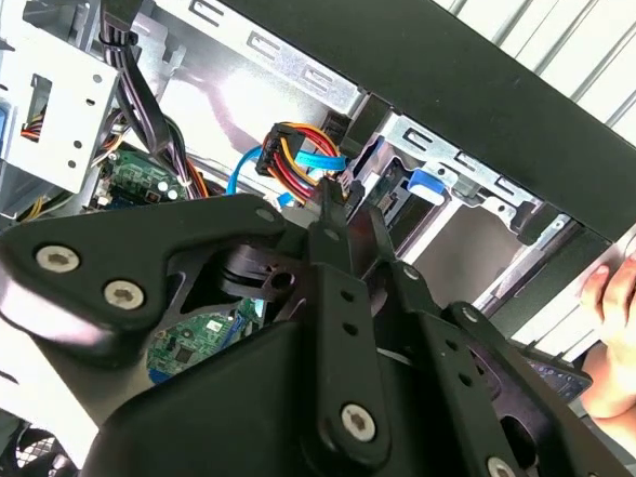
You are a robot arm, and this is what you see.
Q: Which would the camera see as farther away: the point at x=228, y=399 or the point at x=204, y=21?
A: The point at x=204, y=21, it's more distant.
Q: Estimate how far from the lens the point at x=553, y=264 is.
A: The camera is 19.8 cm from the point at x=553, y=264.
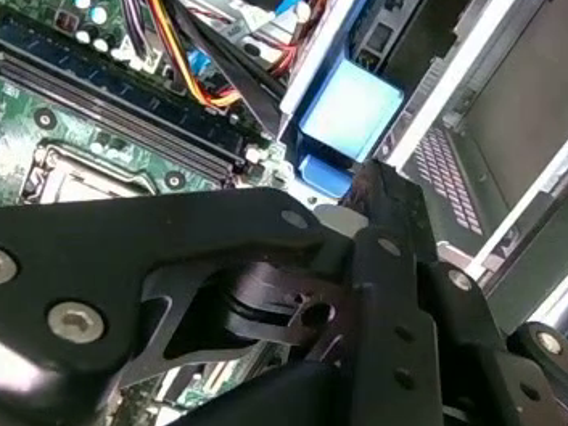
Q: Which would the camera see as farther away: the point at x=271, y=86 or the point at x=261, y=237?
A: The point at x=271, y=86, it's more distant.
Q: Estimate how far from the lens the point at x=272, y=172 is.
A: The camera is 35.9 cm from the point at x=272, y=172.
